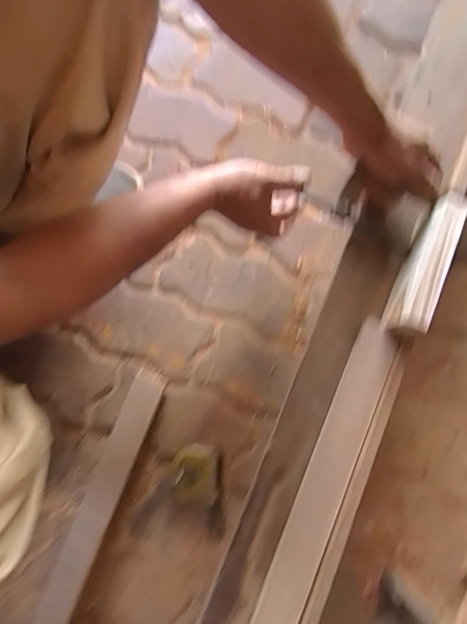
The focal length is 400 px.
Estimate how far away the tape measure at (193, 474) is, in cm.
56.0
